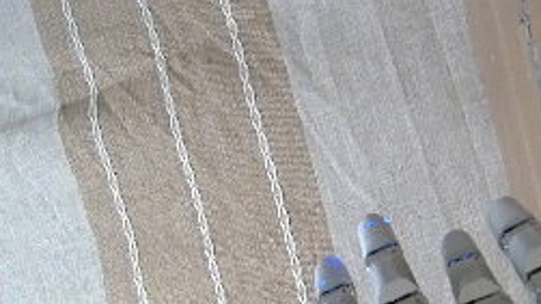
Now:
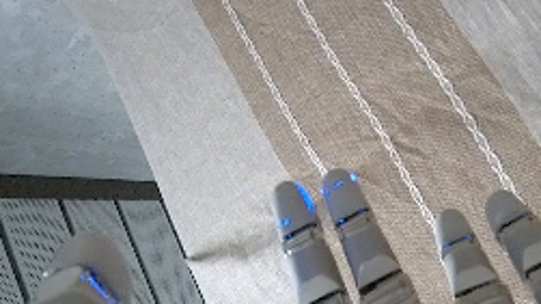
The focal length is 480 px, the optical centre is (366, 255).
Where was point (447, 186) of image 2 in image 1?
[207, 127]
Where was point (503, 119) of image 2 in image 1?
[273, 79]
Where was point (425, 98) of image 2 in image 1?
[209, 31]
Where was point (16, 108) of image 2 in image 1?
out of view
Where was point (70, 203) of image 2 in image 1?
out of view
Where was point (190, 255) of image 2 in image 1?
out of view
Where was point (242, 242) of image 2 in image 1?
out of view
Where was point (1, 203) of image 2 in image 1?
out of view
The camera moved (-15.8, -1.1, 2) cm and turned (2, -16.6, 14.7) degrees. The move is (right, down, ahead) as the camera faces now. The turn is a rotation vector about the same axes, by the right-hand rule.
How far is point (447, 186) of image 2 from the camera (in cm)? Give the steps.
In image 1: (207, 127)
Lens distortion: small, but non-square pixels can throw off triangulation
Estimated depth ≈ 64.4 cm
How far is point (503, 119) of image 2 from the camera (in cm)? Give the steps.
In image 1: (273, 79)
Lens distortion: small, but non-square pixels can throw off triangulation
Estimated depth ≈ 61.1 cm
